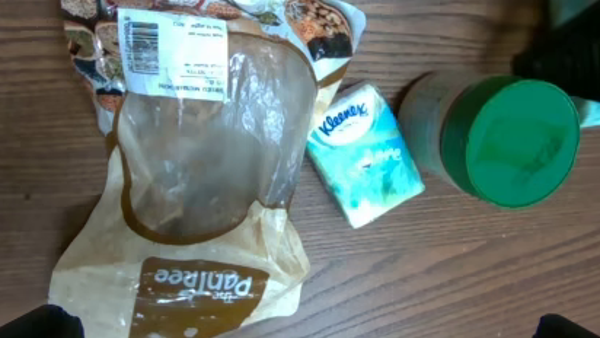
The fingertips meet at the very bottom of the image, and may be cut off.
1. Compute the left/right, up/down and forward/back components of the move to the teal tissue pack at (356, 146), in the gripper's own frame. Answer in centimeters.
Right by 3.1 centimeters, down by 3.8 centimeters, forward by 18.2 centimeters.
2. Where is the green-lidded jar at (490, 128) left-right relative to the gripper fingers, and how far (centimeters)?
Right by 9.2 centimeters.
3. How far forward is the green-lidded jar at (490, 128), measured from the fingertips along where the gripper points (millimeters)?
144 millimeters.
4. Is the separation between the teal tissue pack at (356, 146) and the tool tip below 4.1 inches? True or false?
False.
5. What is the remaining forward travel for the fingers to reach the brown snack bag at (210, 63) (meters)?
0.149 meters.
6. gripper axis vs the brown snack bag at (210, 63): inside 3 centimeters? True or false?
False.
